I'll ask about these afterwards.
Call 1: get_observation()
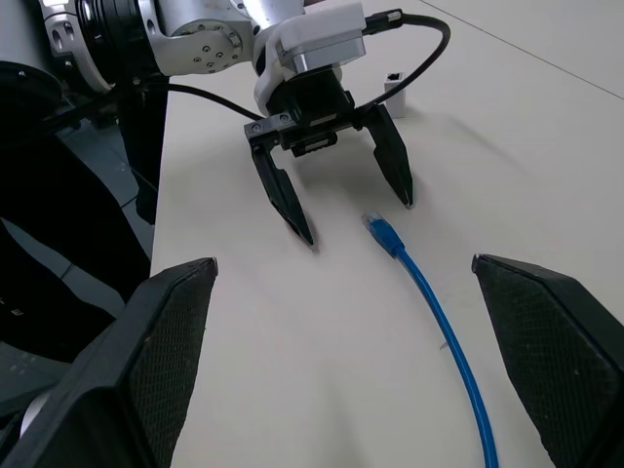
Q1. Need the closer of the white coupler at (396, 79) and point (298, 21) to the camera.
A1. point (298, 21)

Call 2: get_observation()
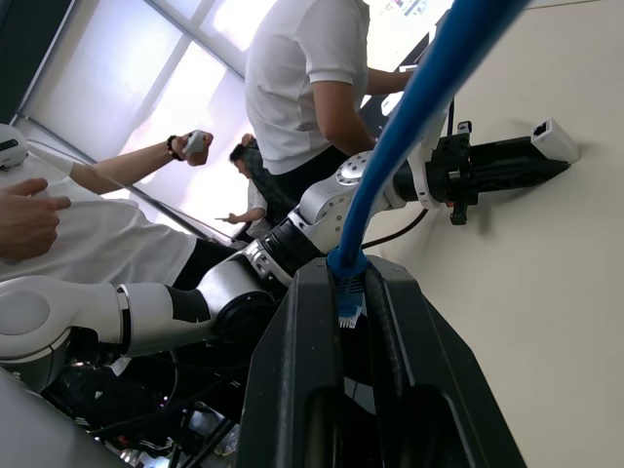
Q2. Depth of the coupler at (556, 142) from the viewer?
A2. 288 mm

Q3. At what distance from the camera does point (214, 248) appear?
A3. 900 mm

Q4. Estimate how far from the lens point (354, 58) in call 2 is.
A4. 824 mm

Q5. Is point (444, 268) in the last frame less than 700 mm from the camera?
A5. yes

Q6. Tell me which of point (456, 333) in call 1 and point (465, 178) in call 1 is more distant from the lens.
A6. point (465, 178) in call 1

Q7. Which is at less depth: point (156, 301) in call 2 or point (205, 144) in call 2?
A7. point (156, 301) in call 2

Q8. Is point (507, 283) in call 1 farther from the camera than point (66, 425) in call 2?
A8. no

